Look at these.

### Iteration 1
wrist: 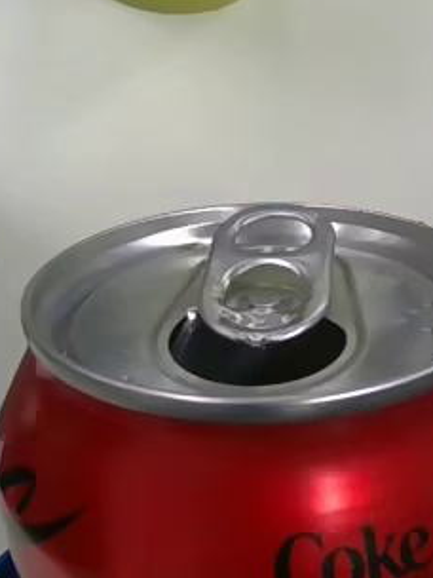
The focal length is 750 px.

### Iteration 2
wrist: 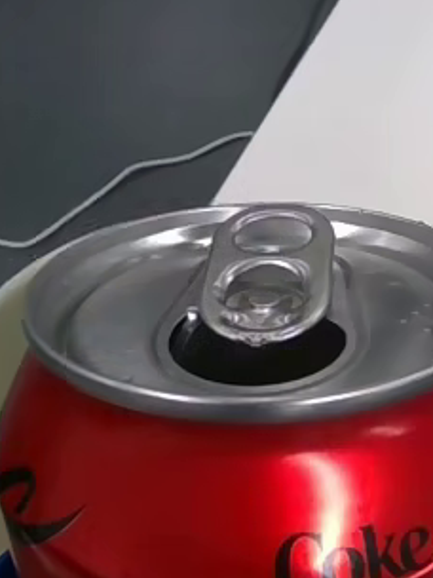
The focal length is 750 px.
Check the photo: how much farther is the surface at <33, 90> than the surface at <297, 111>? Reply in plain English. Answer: Looks like 33 in.
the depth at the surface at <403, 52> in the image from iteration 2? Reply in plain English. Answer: Somewhere near 23 in.
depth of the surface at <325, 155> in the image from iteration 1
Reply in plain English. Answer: About 19 in from the camera.

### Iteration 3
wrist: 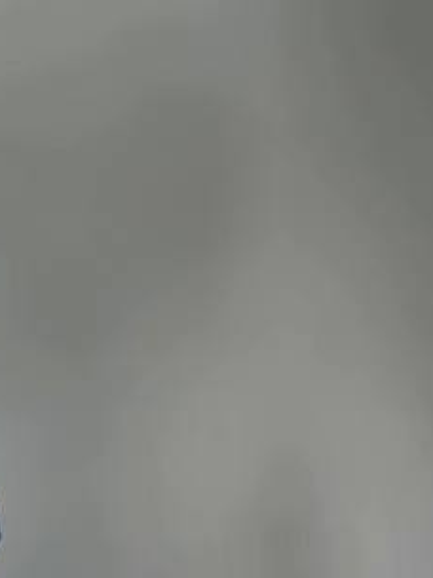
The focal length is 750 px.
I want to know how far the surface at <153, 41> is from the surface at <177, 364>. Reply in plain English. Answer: That's roughly 8 in.
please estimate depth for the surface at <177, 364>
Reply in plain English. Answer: Roughly 16 in.
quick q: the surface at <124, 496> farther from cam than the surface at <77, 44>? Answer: No
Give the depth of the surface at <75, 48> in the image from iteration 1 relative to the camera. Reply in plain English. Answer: Roughly 19 in from the viewpoint.
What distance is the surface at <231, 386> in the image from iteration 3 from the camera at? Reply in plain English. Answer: Close to 15 in.
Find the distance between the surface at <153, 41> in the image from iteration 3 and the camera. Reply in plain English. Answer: Approximately 17 in.
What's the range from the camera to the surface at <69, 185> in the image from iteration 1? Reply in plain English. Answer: 18 in, roughly.
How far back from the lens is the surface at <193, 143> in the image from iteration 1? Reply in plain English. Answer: About 19 in.
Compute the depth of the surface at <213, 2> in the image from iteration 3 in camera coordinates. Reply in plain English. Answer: Estimated at 17 in.
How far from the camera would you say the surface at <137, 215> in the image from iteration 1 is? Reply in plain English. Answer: Roughly 18 in from the viewpoint.
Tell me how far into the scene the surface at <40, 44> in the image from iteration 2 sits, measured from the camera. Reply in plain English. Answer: It's about 57 in away.
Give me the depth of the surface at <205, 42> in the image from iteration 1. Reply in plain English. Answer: The depth is 20 in.
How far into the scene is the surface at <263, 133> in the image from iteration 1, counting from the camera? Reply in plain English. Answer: Looks like 19 in.
